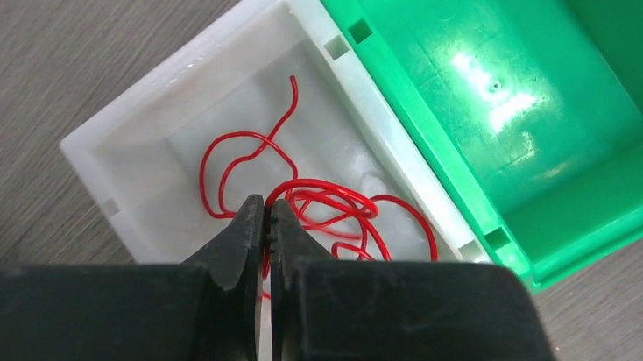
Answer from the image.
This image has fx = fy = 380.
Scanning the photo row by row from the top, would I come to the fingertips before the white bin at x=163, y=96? no
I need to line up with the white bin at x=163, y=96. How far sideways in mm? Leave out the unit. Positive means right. -41
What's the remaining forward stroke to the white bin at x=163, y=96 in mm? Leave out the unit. 34
